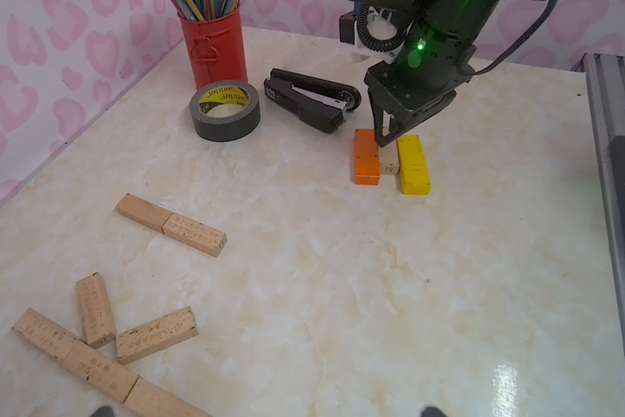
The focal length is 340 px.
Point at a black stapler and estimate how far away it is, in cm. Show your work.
Position in the image: (295, 90)
Opposite edges: (302, 121), (316, 78)
Size in pixels = sqrt((316 - 302)**2 + (121 - 78)**2) = 45 px
Actual size ~ 6.6 cm
Depth = focal length * actual size / size in pixels = 340 * 6.6 / 45 = 49.9 cm
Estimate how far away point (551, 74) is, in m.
0.536
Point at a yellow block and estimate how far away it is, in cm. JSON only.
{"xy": [415, 180], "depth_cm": 41.0}
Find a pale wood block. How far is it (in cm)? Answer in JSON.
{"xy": [152, 402], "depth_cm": 29.6}
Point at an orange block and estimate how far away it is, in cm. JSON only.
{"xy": [367, 152], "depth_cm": 44.3}
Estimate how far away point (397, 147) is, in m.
0.449
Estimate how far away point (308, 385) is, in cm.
30.5
